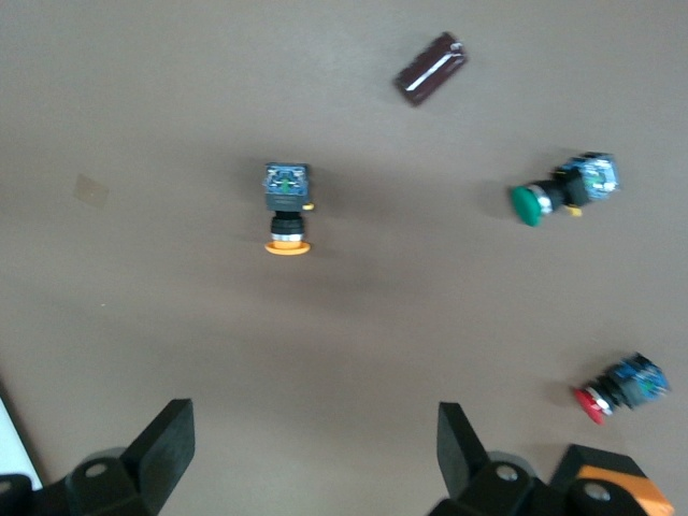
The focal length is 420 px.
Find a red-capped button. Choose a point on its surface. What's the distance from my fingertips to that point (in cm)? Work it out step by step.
Where the fingertips would meet: pixel (319, 411), depth ≈ 16.4 cm
Red-capped button: pixel (618, 388), depth ≈ 41.4 cm
Ahead = object depth - fingertip depth = 41.4 - 16.4 = 25.0 cm
Right of the fingertips ≈ 28.4 cm
Down from the fingertips ≈ 7.0 cm
Distance = √(ahead² + right² + down²) = √(25.0² + 28.4² + 7.0²) = 38.5 cm
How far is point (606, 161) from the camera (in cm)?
33.8
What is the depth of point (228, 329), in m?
0.427
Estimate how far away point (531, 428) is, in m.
0.458
